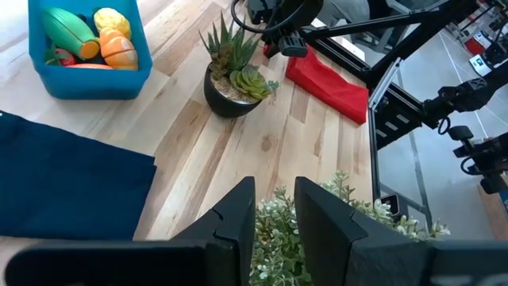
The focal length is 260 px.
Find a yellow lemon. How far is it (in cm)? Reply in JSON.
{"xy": [112, 20], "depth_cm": 37.0}
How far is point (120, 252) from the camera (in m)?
0.034
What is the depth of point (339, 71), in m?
0.730
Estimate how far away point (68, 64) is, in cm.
32.9
